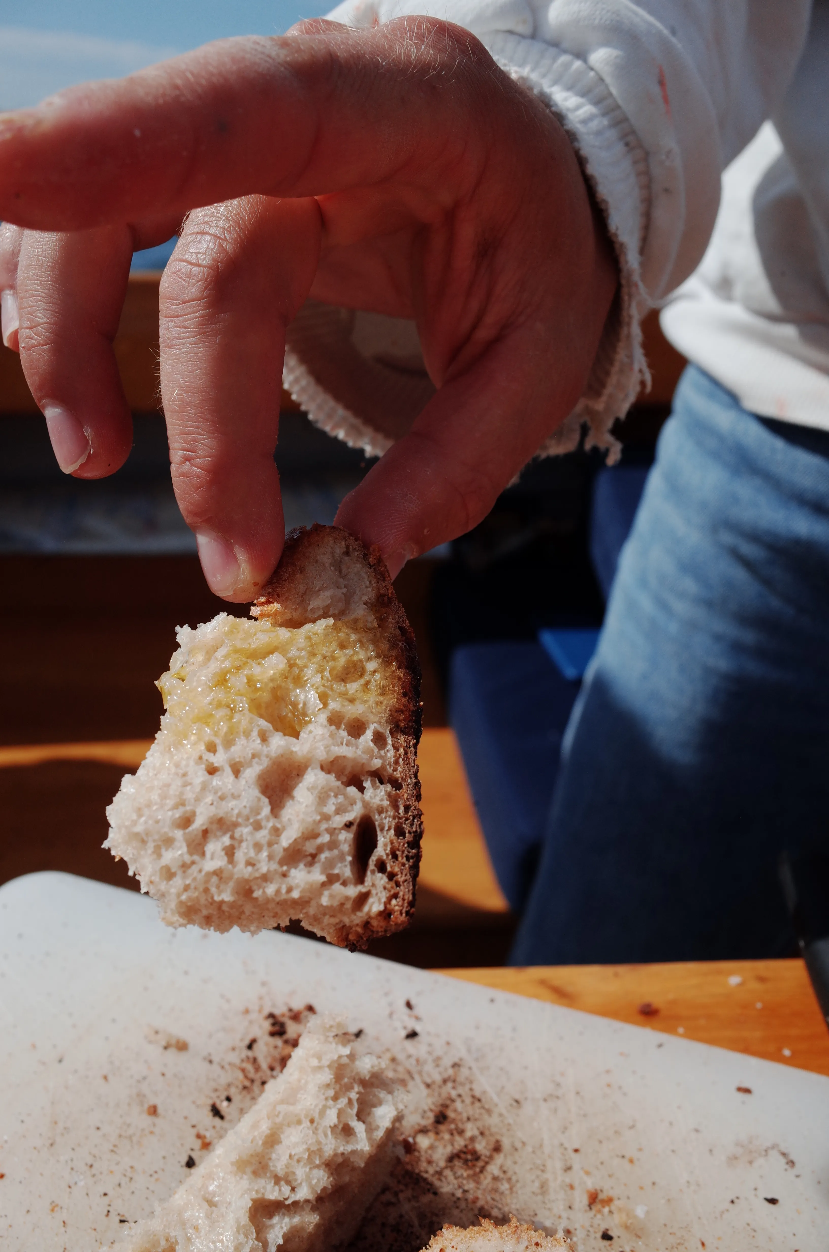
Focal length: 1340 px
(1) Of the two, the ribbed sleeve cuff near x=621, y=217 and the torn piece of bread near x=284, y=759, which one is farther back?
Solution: The ribbed sleeve cuff
